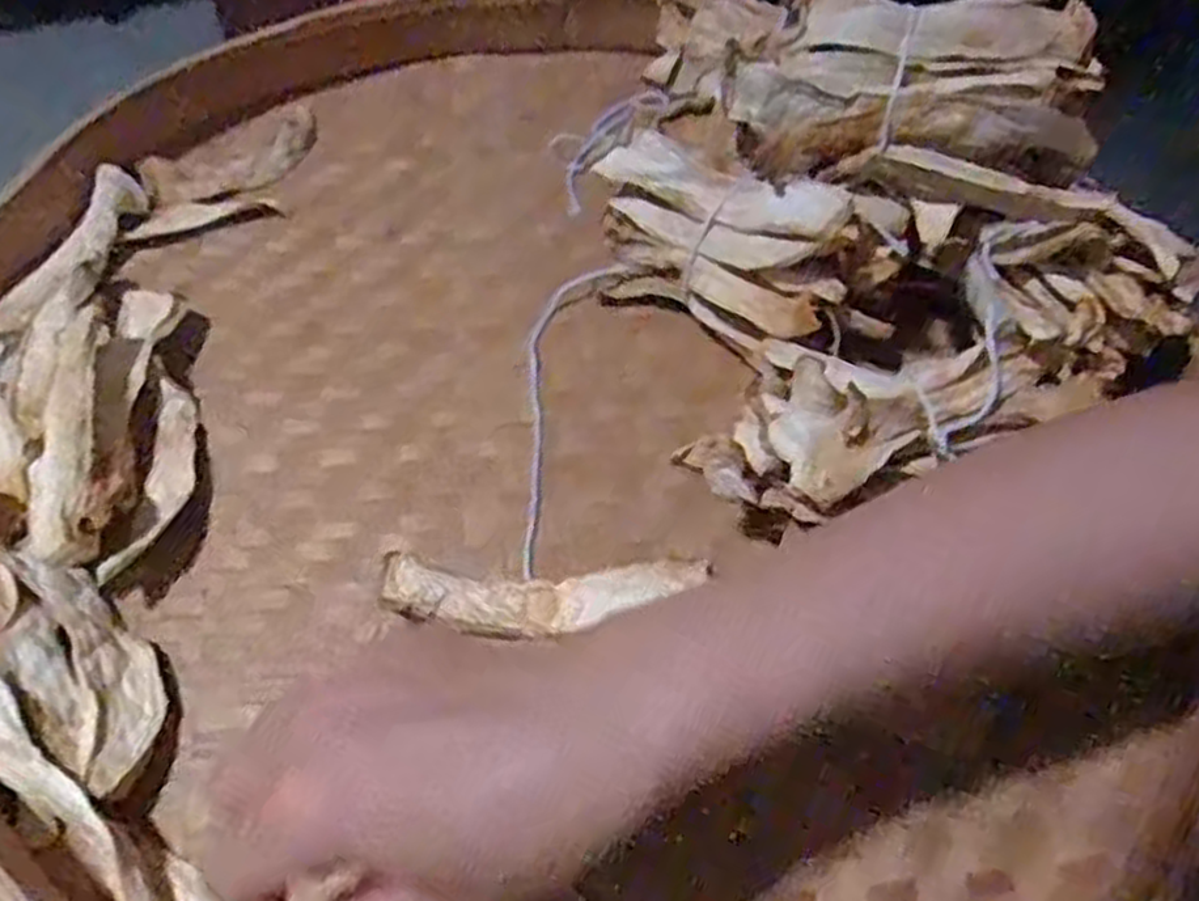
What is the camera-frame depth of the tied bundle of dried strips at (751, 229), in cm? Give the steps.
Opposite edges: (589, 169), (904, 261)
Actual span across the view ≈ 14.8 cm
Span in pixels = sqrt((904 - 589)^2 + (261 - 169)^2) = 328 px
Focal length ≈ 980 px
Distance from the camera = focal length * actual span / span in pixels = 980 * 14.8 / 328 = 44.2 cm
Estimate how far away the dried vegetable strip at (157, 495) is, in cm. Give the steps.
Opposite edges: (173, 379), (103, 587)
Actual span across the view ≈ 9.2 cm
Span in pixels = sqrt((173 - 103)^2 + (587 - 379)^2) = 219 px
Distance from the camera = focal length * actual span / span in pixels = 980 * 9.2 / 219 = 41.2 cm
